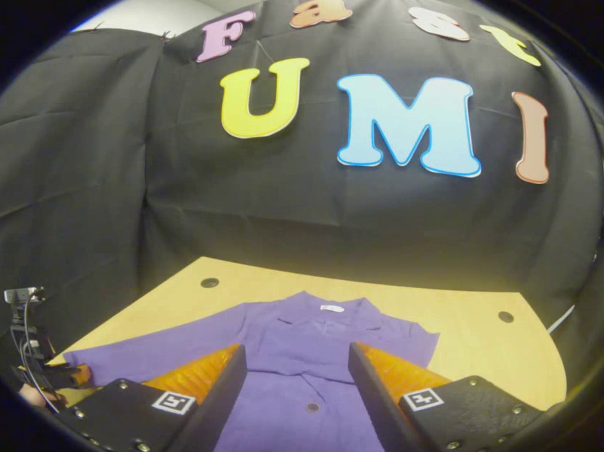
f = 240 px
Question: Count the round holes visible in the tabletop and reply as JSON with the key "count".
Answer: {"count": 2}

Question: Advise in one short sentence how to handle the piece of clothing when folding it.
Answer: Grip the fabric gently by its edges and smooth out the sleeves before folding.

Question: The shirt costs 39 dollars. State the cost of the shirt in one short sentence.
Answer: The shirt costs 39 dollars.

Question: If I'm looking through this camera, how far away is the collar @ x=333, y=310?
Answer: approximately 49.9 cm

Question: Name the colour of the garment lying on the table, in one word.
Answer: Purple

